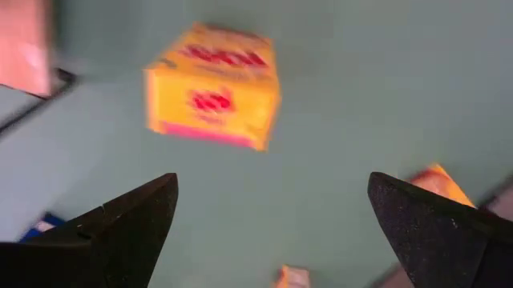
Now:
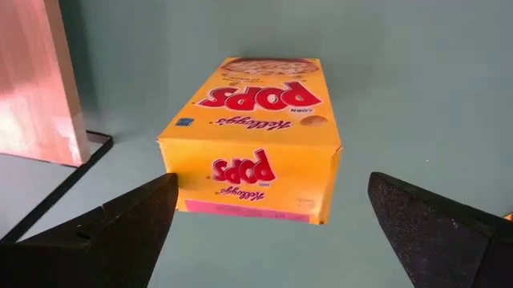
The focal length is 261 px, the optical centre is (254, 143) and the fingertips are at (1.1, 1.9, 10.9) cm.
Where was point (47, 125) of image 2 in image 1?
[14, 51]
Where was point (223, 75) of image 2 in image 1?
[195, 36]
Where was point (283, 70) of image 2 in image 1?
[242, 41]
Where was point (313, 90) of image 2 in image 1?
[264, 59]
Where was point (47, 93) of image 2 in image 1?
[17, 18]
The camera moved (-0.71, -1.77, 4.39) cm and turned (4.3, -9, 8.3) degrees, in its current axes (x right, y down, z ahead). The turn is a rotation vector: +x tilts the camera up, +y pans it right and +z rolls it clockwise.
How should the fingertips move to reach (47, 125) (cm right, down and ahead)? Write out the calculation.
Same point in image 1: (14, 51)
Lens distortion: small
Corrected for the turn = (14, 51) rotated by (-4.3, 9, -8.3) degrees = (76, 110)
Shift in x = 76 - 47 = 29 px
Pixels from centre = 76 - 254 = -178 px
Depth = (focal length * move right - pixels from centre * move ahead) / shift = (261 * (-0.71) - (-178) * 4.39) / 29 = (-185.31 - (-781.42)) / 29 = 596.11 / 29 = 20.6 cm
Right of the camera ≈ -16.6 cm
Down from the camera ≈ -1.4 cm
Offset = (right, down, depth) - fingertips = (-16.6, -1.4, 20.6) - (1.1, 1.9, 10.9) = (-17.7, -3.3, 9.7) cm
Between the fingers? no
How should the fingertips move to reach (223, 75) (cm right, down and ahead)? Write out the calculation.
Same point in image 1: (195, 36)
Lens distortion: small
Corrected for the turn = (195, 36) rotated by (-4.3, 9, -8.3) degrees = (225, 67)
Shift in y = 67 - 75 = -8 px, too small to triangulate
Depth by eye ≈ 16.8 cm
Right of the camera = (x - centre x) * depth / focal length = (223 - 254) * 16.8 / 261 = -2.0 cm
Down from the camera = (y - centre y) * depth / focal length = (75 - 143) * 16.8 / 261 = -4.4 cm
Offset = (right, down, depth) - fingertips = (-2.0, -4.4, 16.8) - (1.1, 1.9, 10.9) = (-3.1, -6.3, 5.9) cm
Between the fingers? no
